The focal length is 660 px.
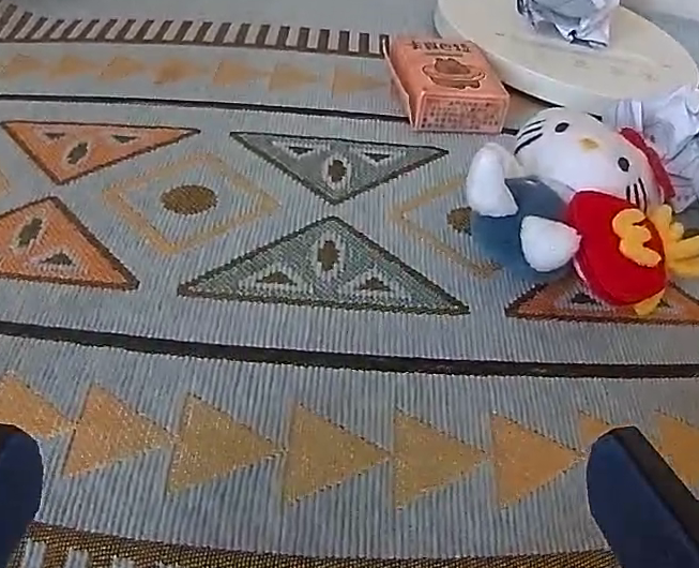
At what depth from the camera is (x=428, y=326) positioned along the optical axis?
19.4 centimetres

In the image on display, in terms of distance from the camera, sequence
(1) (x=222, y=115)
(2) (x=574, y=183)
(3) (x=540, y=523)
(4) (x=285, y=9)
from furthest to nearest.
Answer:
(4) (x=285, y=9), (1) (x=222, y=115), (2) (x=574, y=183), (3) (x=540, y=523)

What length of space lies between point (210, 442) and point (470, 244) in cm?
11.2

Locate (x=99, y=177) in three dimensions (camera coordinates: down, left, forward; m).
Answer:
(-0.038, 0.091, 0.226)

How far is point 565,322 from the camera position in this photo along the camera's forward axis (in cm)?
20.2

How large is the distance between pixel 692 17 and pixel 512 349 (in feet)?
1.274

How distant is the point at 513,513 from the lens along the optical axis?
0.503ft

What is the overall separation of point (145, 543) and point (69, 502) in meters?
0.022

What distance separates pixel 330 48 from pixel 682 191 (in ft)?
0.599

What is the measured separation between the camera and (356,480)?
156 mm

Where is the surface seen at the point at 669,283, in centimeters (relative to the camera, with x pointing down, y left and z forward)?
(0.1, -11.7, 22.0)

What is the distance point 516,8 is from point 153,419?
0.279m

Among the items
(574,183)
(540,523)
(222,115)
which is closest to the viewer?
(540,523)

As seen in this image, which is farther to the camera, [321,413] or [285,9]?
[285,9]

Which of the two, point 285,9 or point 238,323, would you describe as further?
point 285,9

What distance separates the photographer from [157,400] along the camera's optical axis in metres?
0.165

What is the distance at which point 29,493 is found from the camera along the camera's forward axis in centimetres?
9.3

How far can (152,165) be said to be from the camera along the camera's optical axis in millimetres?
234

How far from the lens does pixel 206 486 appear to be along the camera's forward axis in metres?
0.150

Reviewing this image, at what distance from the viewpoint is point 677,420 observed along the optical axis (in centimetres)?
17.8

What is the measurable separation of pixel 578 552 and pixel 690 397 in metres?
0.070

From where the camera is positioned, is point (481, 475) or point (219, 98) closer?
point (481, 475)

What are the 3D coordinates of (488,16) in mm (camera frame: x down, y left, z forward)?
(-143, -77, 330)
